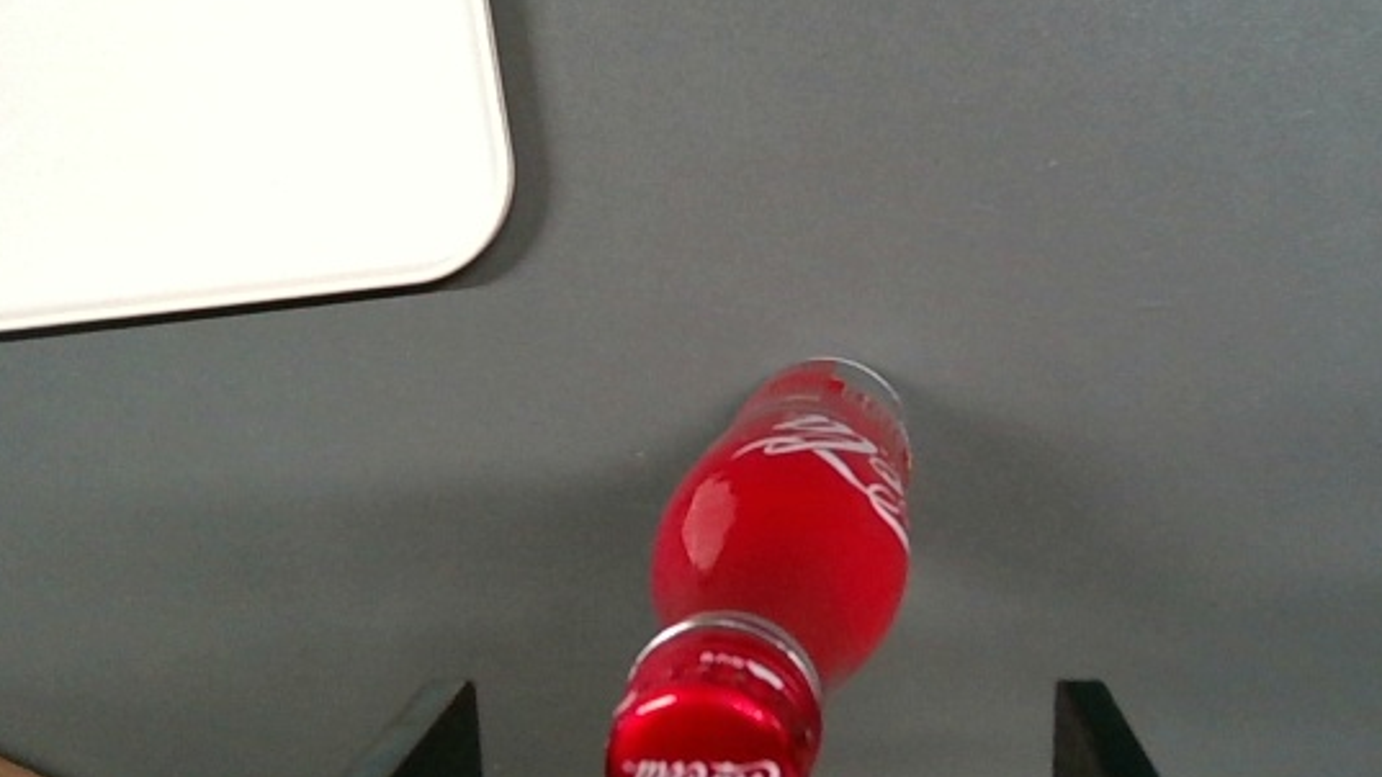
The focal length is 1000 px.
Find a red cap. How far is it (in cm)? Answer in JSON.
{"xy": [716, 726], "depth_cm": 12.9}
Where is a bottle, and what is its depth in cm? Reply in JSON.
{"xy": [781, 554], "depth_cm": 16.9}
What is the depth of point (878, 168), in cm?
29.0
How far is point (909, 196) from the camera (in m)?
0.290
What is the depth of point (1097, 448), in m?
0.297
